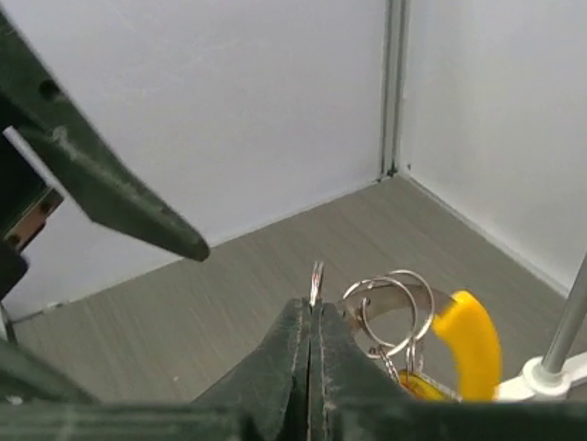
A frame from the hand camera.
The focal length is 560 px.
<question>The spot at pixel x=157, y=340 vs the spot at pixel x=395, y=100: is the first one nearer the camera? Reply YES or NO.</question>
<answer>YES</answer>
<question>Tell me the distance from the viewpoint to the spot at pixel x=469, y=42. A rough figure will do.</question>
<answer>The range from the camera to the spot at pixel x=469, y=42 is 83 cm.</answer>
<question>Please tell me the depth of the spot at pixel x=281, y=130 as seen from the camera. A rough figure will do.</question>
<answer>The distance between the lens and the spot at pixel x=281, y=130 is 96 cm.</answer>
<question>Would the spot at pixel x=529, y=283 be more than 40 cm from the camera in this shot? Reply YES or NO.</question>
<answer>YES</answer>
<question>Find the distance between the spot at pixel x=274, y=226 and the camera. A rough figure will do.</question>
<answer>The distance from the camera to the spot at pixel x=274, y=226 comes out to 97 cm.</answer>
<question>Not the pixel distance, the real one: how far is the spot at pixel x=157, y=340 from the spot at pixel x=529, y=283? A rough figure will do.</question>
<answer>The segment joining the spot at pixel x=157, y=340 and the spot at pixel x=529, y=283 has a length of 55 cm.</answer>
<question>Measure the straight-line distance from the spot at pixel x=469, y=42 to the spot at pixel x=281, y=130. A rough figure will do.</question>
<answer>Measured in 3D, the distance from the spot at pixel x=469, y=42 to the spot at pixel x=281, y=130 is 33 cm.</answer>
